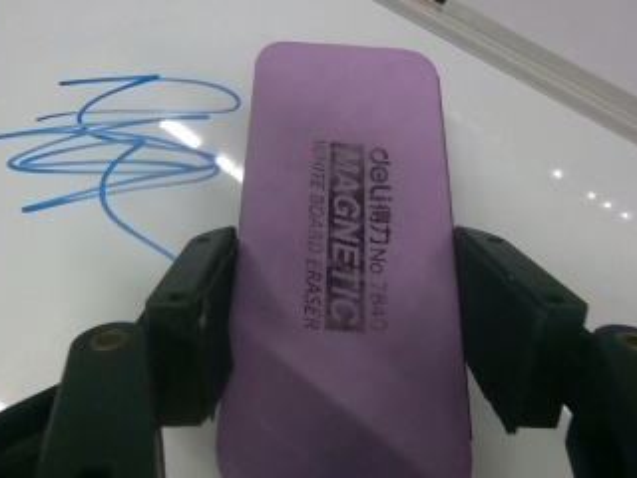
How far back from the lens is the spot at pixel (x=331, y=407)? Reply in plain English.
Somewhere near 3.1 inches.
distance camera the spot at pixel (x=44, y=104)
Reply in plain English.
Depth: 5.4 inches.
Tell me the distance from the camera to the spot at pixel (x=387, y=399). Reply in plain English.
Roughly 3.2 inches from the viewpoint.
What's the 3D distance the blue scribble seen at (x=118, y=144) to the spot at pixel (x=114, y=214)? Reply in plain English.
They're about 1.0 inches apart.
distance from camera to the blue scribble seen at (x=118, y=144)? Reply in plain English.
About 5.3 inches.
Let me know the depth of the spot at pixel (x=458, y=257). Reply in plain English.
Roughly 3.5 inches.
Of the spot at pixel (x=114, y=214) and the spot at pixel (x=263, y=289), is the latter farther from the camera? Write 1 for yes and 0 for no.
0
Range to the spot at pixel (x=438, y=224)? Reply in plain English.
The camera is 3.6 inches from the spot at pixel (x=438, y=224).
